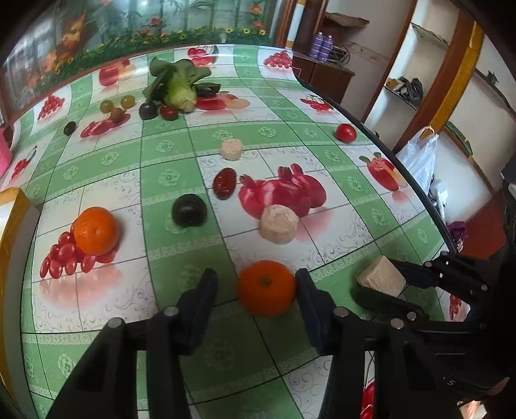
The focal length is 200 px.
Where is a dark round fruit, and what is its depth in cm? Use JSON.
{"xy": [189, 208], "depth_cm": 13.1}
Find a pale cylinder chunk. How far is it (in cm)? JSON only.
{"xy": [278, 223], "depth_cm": 14.3}
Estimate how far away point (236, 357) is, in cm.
10.1
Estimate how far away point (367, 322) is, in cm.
6.6
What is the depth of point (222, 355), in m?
0.10
